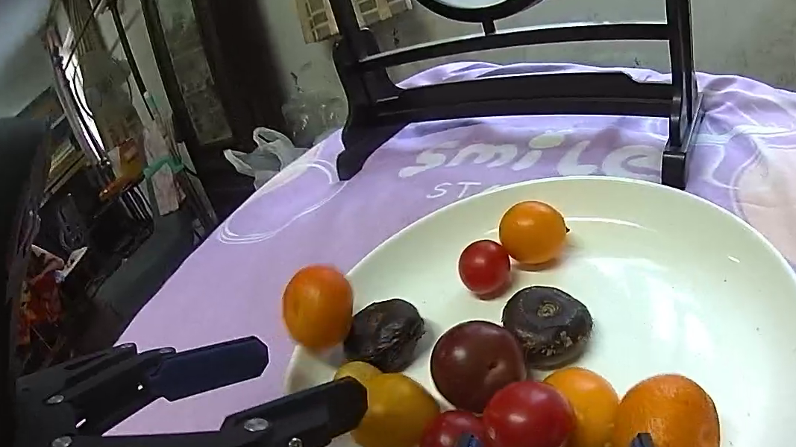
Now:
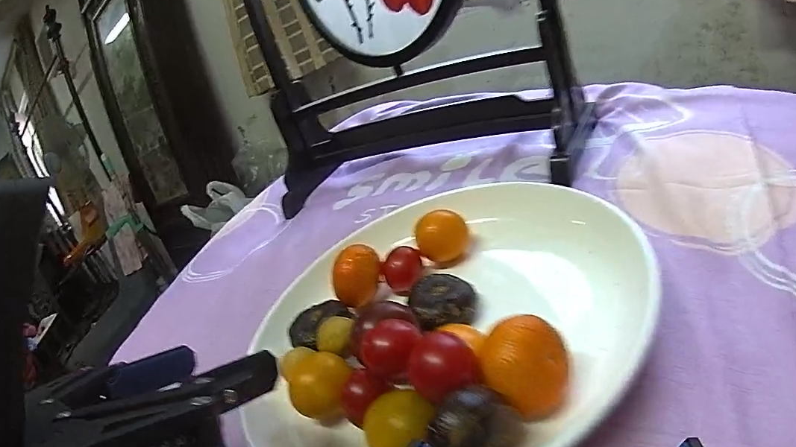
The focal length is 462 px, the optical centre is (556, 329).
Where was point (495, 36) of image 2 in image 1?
[578, 6]
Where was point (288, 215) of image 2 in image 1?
[343, 176]
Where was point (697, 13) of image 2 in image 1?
[793, 9]
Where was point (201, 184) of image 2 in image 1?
[248, 129]
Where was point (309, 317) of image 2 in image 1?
[369, 320]
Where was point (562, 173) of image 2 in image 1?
[677, 172]
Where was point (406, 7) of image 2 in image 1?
out of view
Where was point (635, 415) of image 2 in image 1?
out of view
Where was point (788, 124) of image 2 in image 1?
out of view
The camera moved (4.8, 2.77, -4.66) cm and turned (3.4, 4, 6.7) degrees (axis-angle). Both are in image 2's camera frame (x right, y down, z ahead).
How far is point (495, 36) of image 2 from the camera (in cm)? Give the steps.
In image 1: (578, 6)
Lens distortion: too large to triangulate
Estimated depth ≈ 90.9 cm
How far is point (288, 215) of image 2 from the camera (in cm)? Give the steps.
In image 1: (343, 176)
Lens distortion: too large to triangulate
Estimated depth ≈ 47.9 cm
